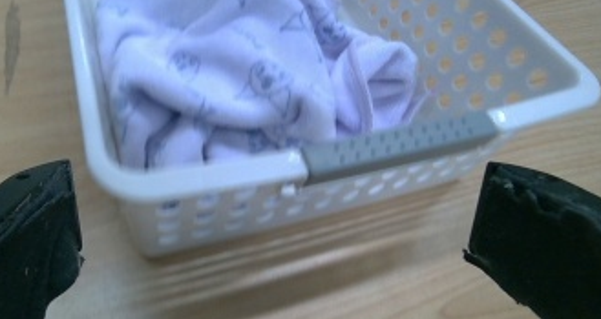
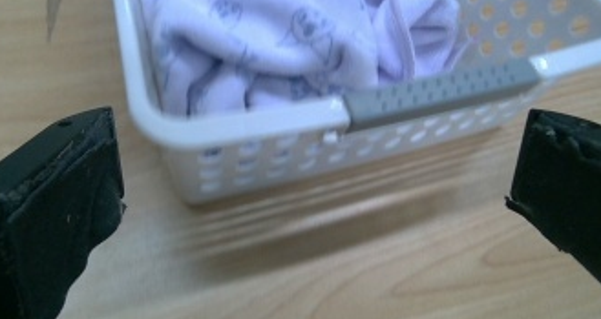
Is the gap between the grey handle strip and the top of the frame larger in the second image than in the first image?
no

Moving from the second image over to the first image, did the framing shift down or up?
up

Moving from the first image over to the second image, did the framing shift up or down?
down

